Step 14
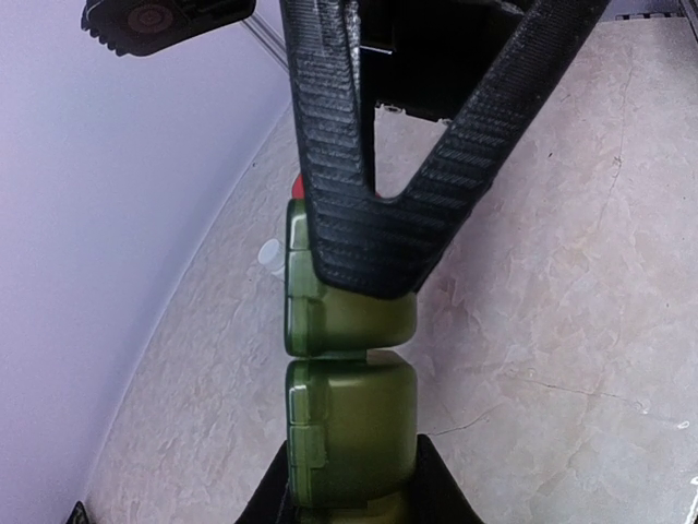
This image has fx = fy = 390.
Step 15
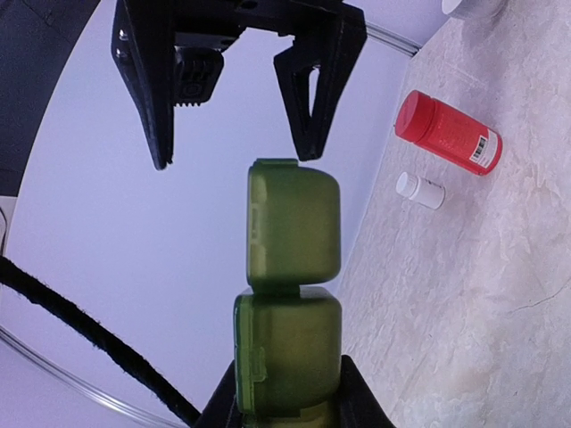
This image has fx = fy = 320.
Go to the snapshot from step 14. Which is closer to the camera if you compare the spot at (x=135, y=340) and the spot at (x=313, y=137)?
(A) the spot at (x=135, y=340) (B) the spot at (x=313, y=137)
B
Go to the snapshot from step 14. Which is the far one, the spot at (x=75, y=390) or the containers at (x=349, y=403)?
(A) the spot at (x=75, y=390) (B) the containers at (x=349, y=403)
A
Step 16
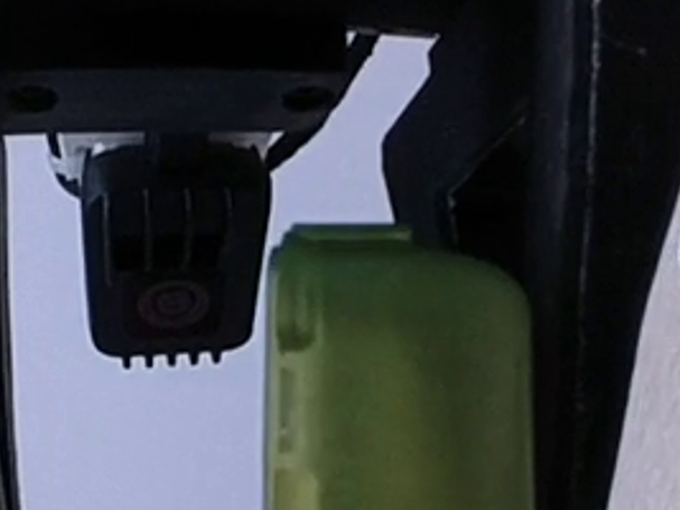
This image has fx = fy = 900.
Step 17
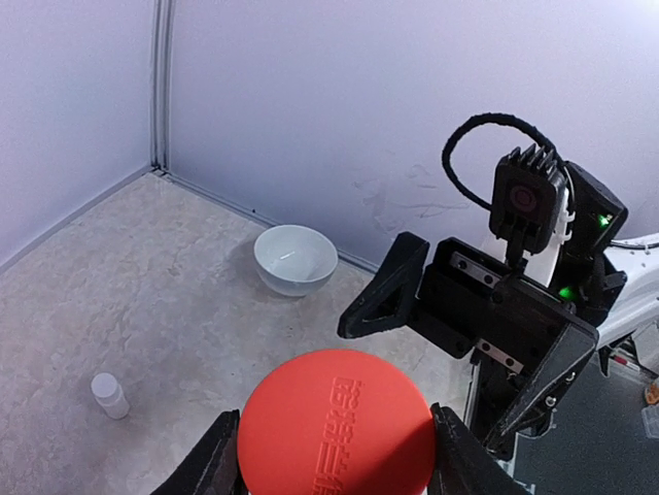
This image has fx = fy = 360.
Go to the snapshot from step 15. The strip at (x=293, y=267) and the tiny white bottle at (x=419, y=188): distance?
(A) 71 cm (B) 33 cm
B
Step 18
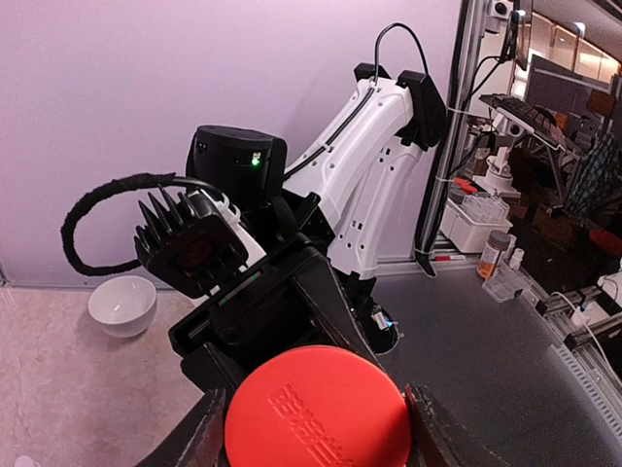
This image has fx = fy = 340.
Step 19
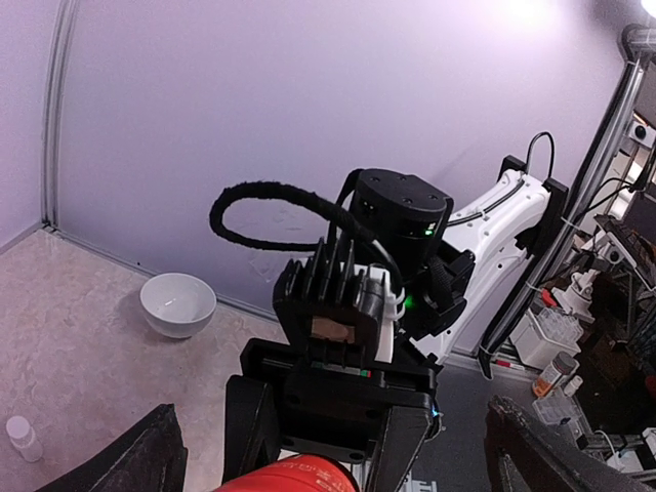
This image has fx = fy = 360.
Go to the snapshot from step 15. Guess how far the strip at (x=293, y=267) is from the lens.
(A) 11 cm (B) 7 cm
B
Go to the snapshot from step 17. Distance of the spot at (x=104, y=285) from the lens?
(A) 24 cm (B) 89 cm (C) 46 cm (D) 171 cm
C
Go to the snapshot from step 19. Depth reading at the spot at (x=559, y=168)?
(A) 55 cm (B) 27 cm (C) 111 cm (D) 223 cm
A
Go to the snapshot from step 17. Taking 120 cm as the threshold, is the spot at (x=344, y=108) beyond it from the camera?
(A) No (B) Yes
A
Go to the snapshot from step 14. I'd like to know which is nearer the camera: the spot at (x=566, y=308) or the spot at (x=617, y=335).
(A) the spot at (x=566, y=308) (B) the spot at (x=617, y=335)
B
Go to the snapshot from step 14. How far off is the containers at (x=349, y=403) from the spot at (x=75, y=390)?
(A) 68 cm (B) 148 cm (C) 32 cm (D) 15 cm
A
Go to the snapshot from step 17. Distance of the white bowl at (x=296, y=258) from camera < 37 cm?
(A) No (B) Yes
A
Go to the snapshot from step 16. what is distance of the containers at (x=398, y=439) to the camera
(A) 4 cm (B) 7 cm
B
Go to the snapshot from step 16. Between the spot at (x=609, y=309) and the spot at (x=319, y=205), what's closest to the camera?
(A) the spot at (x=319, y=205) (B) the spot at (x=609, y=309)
B
